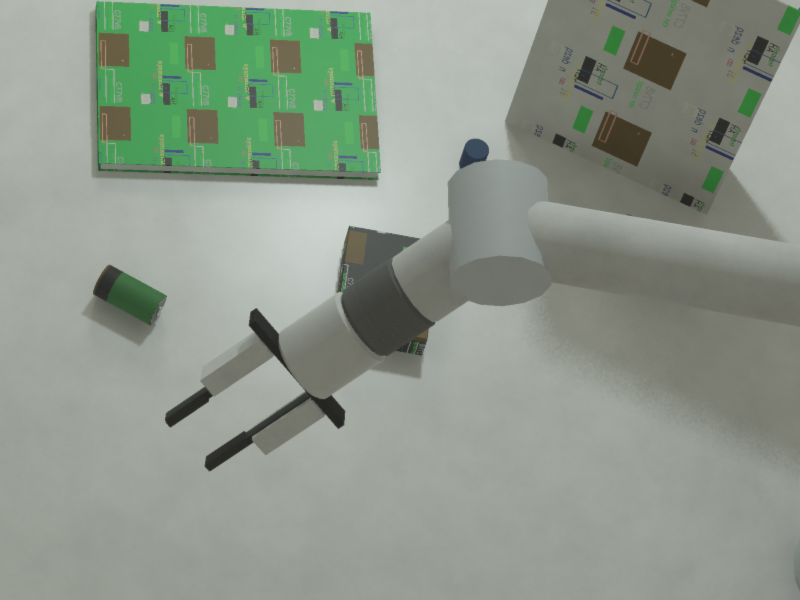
| viewer distance to the book near [235, 91] | 2.5 meters |
| depth of the battery near [129, 294] | 2.3 meters |
| the point at [648, 187] depth | 2.5 meters |
| true distance the point at [308, 126] to the point at [778, 114] | 0.4 meters |
| the point at [576, 298] distance from viewpoint | 2.4 meters |
| camera range to the cylinder near [474, 152] | 2.4 meters |
| depth to the point at [297, 16] | 2.5 meters |
